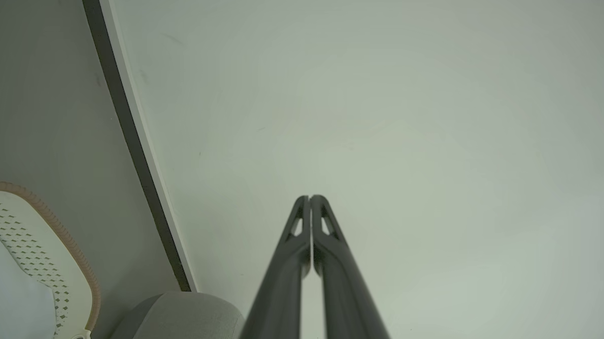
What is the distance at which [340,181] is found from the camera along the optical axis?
0.713m

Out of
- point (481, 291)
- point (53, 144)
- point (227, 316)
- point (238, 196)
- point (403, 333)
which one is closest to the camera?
point (53, 144)

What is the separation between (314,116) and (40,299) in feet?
2.099

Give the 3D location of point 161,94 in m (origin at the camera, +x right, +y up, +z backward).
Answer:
(-0.352, 0.188, -0.627)

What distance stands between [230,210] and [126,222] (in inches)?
11.24

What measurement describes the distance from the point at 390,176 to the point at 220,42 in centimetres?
54.9

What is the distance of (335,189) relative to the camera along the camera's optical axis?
0.724m

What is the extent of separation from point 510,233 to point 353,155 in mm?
592

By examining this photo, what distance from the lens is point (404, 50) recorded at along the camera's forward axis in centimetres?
56.0

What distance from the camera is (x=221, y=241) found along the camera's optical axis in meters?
0.834

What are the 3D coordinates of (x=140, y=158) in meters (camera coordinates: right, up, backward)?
(-0.457, 0.032, -0.700)

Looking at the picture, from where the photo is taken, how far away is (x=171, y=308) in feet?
2.006

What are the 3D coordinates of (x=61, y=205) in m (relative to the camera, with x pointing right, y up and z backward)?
(-0.500, -0.075, -0.494)

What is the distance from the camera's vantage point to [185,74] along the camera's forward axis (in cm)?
60.3

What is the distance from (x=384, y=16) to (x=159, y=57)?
0.520 metres

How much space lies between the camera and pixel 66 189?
0.510 meters

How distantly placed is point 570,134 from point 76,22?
122.1 centimetres

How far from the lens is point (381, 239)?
2.616ft

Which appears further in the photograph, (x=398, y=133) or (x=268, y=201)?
(x=268, y=201)

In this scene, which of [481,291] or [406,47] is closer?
[406,47]

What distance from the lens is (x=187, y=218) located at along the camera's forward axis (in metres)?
0.798

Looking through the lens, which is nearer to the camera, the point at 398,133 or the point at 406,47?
the point at 406,47

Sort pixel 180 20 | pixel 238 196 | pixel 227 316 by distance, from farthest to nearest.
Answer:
pixel 238 196
pixel 227 316
pixel 180 20
